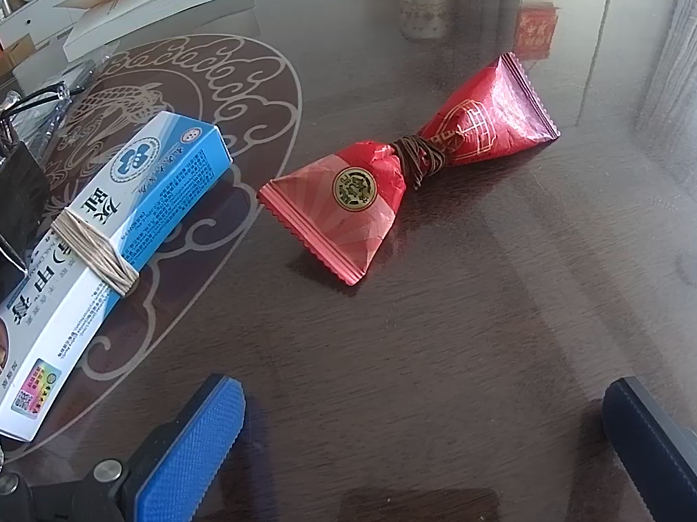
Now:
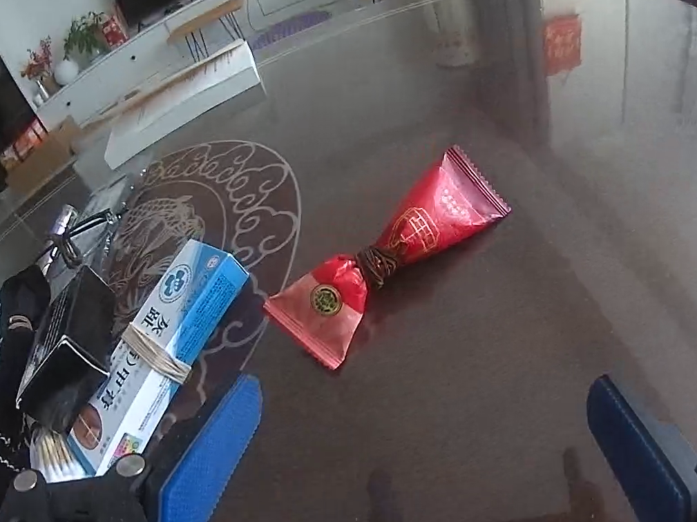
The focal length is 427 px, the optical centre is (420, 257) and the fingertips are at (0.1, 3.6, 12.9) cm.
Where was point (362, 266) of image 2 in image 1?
[402, 156]
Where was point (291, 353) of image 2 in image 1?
[282, 263]
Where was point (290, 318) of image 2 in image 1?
[296, 210]
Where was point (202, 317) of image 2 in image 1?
[166, 205]
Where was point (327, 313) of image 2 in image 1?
[353, 207]
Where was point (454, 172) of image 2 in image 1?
[508, 80]
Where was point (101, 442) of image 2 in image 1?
[5, 370]
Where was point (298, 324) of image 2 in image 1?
[306, 219]
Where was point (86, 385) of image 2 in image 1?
out of view
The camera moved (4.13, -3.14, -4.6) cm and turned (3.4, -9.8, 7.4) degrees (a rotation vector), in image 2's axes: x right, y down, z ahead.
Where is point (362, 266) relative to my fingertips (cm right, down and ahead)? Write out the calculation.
In image 1: (402, 156)
Lens distortion: small
With the camera's turn undone = (402, 156) rotated by (-3.4, 9.8, -7.4) degrees = (464, 180)
Disparity in x = 464 - 362 = 102 px
Pixels from centre = 464 - 420 = 44 px
Depth = (focal length · move right - pixels from centre · move ahead) / disparity = (427 · 4.13 - 44 · (-4.6)) / 102 = (1763.51 - (-202.4)) / 102 = 1965.91 / 102 = 19.3 cm
Right of the camera = (x - centre x) · depth / focal length = (362 - 420) · 19.3 / 427 = -2.6 cm
Down from the camera = (y - centre y) · depth / focal length = (266 - 257) · 19.3 / 427 = 0.4 cm
Offset = (right, down, depth) - fingertips = (-2.6, 0.4, 19.3) - (0.1, 3.6, 12.9) = (-2.7, -3.2, 6.4) cm
Between the fingers? no
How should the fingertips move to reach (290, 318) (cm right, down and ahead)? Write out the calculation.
In image 1: (296, 210)
Lens distortion: small
With the camera's turn undone = (296, 210) rotated by (-3.4, 9.8, -7.4) degrees = (369, 248)
Disparity in x = 369 - 290 = 79 px
Pixels from centre = 369 - 420 = -51 px
Depth = (focal length · move right - pixels from centre · move ahead) / disparity = (427 · 4.13 - (-51) · (-4.6)) / 79 = (1763.51 - 234.6) / 79 = 1528.91 / 79 = 19.4 cm
Right of the camera ≈ -6.2 cm
Down from the camera ≈ 2.9 cm
Offset = (right, down, depth) - fingertips = (-6.2, 2.9, 19.4) - (0.1, 3.6, 12.9) = (-6.3, -0.7, 6.5) cm
Between the fingers? no
